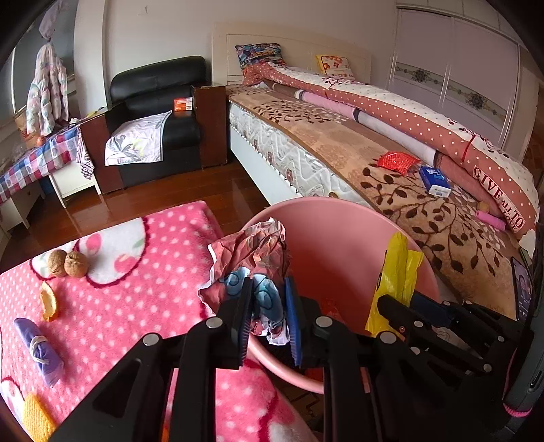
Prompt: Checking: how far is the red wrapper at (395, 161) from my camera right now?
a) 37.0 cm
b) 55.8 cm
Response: a)

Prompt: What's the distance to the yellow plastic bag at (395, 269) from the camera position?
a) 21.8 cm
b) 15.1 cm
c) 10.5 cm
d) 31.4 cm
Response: b)

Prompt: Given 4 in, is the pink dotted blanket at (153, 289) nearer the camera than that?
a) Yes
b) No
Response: b)

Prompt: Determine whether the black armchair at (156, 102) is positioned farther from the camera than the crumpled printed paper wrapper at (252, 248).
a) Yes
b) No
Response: a)

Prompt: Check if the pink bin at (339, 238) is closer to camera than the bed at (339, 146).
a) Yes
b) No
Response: a)

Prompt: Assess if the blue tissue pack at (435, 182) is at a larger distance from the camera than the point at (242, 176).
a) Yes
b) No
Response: b)

